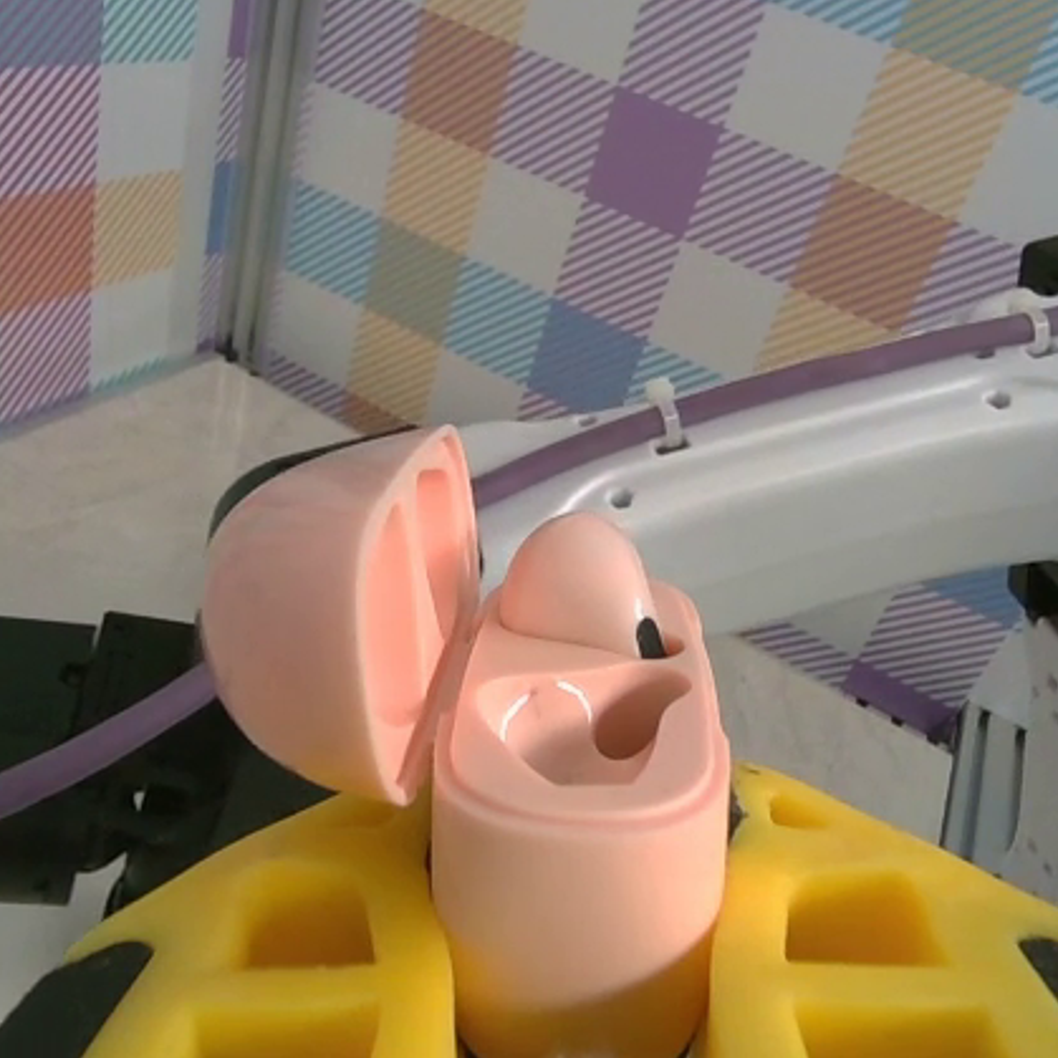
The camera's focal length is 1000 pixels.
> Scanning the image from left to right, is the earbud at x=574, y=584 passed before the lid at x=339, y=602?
no
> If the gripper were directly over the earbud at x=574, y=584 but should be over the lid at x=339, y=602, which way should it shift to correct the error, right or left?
left
